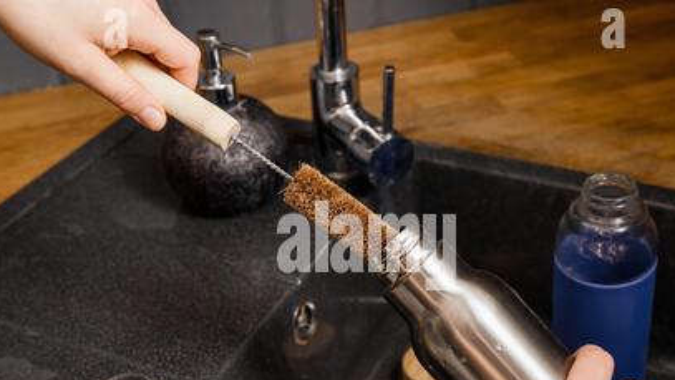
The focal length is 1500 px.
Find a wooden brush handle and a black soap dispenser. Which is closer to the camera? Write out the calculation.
Wooden brush handle: at (181, 100), depth ~ 108.1 cm
Black soap dispenser: at (211, 163), depth ~ 126.5 cm
Comparison: 108.1 < 126.5
Closer to the camera: wooden brush handle
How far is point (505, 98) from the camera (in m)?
1.466
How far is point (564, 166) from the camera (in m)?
1.352
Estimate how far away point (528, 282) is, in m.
1.382
